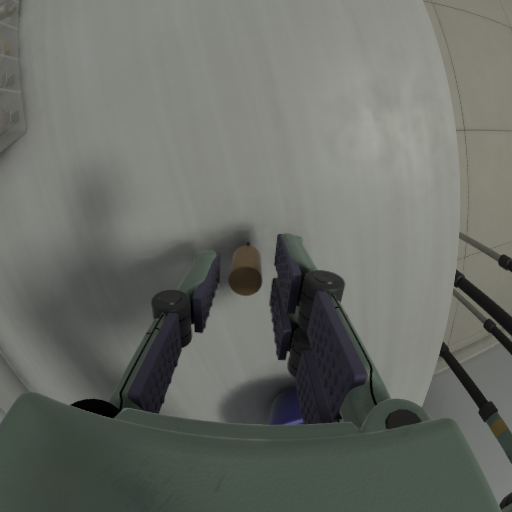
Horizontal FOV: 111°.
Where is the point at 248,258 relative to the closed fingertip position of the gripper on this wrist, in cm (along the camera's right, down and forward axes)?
(0.1, -1.3, 0.9)

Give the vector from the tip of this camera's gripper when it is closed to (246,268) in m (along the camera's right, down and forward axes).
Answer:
(0.000, -0.008, -0.001)

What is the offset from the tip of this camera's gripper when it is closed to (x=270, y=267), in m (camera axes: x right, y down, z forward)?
(0.016, -0.006, 0.061)

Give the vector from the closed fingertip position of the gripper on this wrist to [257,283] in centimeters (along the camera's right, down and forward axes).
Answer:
(0.6, 0.0, 0.3)

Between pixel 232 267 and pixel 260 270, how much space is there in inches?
0.57

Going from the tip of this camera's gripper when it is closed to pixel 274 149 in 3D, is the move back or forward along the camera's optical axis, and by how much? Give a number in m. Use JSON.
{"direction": "forward", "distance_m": 0.029}

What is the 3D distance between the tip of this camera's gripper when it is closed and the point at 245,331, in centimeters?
9.7

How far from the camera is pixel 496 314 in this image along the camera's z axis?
42.9cm

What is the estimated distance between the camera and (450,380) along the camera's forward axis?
3.636 ft

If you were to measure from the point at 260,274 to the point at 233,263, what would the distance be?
0.68 inches

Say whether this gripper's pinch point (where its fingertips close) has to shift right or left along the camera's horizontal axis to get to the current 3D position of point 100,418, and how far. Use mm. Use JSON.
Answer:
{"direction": "left", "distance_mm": 20}

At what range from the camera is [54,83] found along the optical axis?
130mm

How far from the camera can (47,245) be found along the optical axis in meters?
0.182

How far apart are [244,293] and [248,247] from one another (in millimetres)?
31

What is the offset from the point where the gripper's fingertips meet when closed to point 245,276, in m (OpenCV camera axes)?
(0.000, -0.004, 0.001)

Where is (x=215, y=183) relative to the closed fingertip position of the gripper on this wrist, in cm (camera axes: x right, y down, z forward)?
(-2.1, -6.2, 3.7)

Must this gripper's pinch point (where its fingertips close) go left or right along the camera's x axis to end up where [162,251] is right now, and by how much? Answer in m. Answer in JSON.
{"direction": "left", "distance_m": 0.064}

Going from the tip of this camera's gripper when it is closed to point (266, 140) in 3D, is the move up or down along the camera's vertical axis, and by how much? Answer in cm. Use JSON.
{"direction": "up", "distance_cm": 8.7}

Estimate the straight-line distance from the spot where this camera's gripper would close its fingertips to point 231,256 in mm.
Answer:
60

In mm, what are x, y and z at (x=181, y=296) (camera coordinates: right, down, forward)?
(-28, 15, 96)
